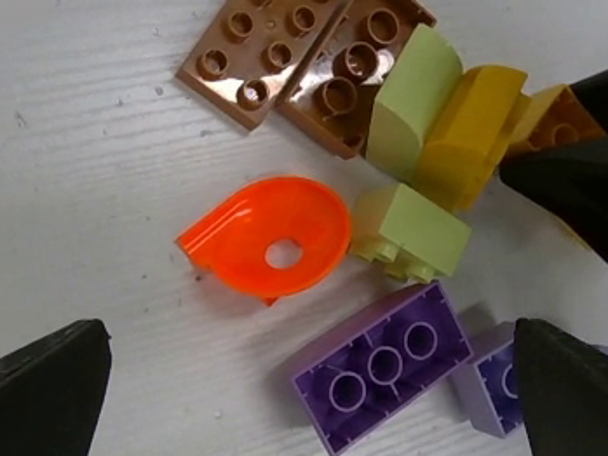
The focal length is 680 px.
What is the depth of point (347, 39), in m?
0.25
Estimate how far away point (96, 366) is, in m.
0.14
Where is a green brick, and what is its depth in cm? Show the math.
Pixel: (425, 75)
Opposite edges: (379, 166), (441, 39)
Size in pixels = √((441 − 379)² + (166 − 39)²) = 141 px
Actual size ≈ 4.9 cm
Depth = focal length × actual size / size in pixels = 680 × 4.9 / 141 = 23.6 cm
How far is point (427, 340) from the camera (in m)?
0.24
